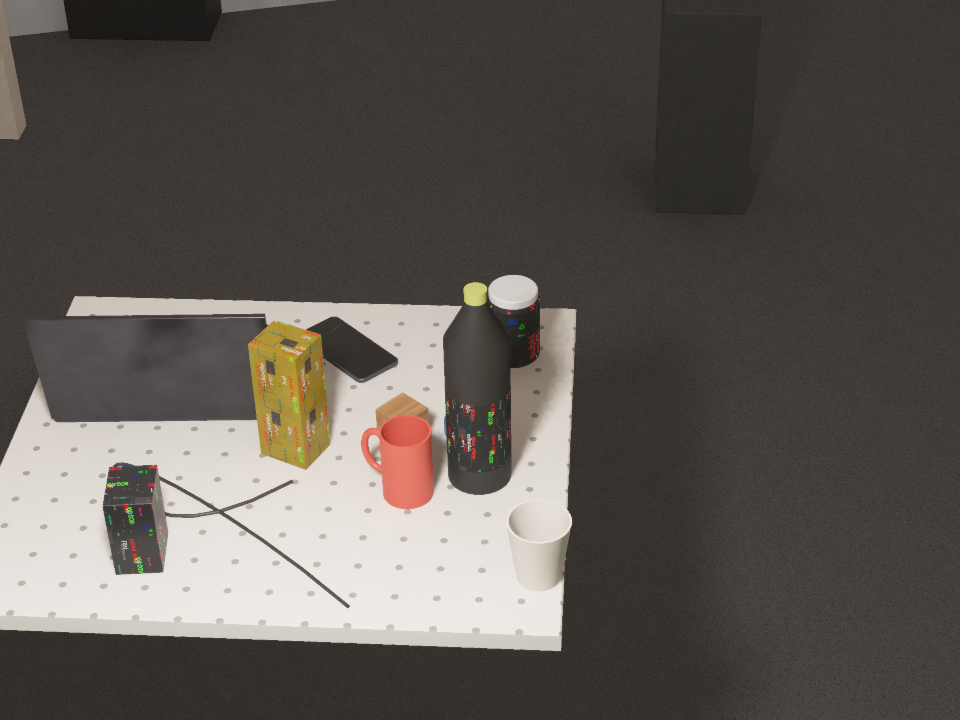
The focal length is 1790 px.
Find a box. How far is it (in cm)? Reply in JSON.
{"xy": [290, 394], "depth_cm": 241.1}
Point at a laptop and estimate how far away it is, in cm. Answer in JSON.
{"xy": [146, 366], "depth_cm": 249.1}
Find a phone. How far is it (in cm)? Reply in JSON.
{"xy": [352, 350], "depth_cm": 269.2}
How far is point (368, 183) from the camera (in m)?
4.75
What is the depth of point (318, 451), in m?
2.50
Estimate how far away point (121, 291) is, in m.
4.37
